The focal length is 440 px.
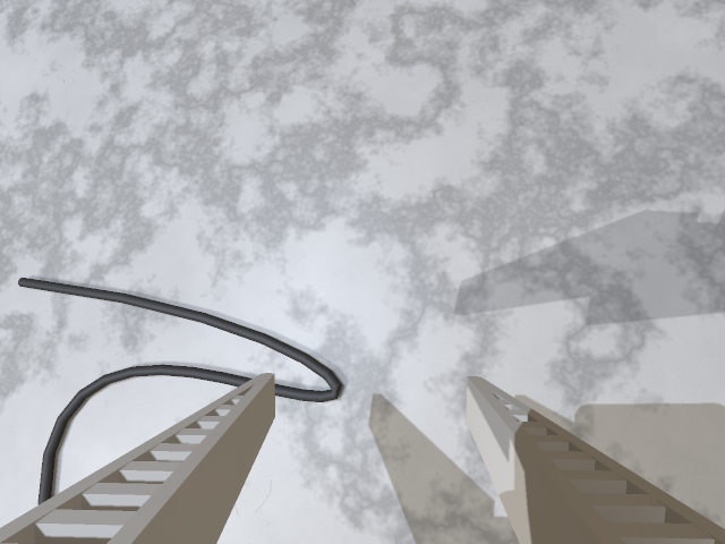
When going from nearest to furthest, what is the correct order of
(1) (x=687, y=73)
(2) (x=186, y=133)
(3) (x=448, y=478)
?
(3) (x=448, y=478) → (1) (x=687, y=73) → (2) (x=186, y=133)

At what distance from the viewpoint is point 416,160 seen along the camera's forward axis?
0.771ft

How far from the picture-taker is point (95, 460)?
0.229m

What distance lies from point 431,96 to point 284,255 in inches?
4.61

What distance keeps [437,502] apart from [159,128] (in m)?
0.254

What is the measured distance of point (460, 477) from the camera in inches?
7.89

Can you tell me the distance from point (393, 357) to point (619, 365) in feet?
0.334

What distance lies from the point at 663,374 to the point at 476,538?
11.0 centimetres

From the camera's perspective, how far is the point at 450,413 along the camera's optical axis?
0.207 m

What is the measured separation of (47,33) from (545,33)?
31.4 centimetres

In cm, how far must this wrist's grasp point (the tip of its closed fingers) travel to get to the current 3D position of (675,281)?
15.9

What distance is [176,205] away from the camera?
252mm

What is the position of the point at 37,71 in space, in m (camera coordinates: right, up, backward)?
(-0.211, 0.130, -0.289)

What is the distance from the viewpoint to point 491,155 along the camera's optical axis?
0.229 metres

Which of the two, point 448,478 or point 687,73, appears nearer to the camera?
point 448,478

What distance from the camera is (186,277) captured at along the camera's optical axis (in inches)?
9.53

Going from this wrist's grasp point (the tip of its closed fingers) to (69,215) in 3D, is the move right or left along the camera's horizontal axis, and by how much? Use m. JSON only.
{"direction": "left", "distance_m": 0.176}

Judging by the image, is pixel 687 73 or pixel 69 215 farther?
pixel 69 215

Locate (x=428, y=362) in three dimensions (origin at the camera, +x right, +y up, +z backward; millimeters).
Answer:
(32, -43, -213)

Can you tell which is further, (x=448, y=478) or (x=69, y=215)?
(x=69, y=215)

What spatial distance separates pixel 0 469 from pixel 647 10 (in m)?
0.419

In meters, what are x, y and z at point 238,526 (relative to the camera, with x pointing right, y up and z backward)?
(-0.059, -0.121, -0.211)

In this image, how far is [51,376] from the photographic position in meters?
0.242

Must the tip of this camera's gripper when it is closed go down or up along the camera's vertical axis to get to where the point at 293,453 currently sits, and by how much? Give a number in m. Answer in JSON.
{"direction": "down", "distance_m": 0.049}

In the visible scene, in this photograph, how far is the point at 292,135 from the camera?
0.250m

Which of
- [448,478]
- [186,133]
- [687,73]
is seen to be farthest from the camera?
[186,133]

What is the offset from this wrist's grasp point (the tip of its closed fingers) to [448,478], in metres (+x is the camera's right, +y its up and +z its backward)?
(0.036, -0.055, -0.063)
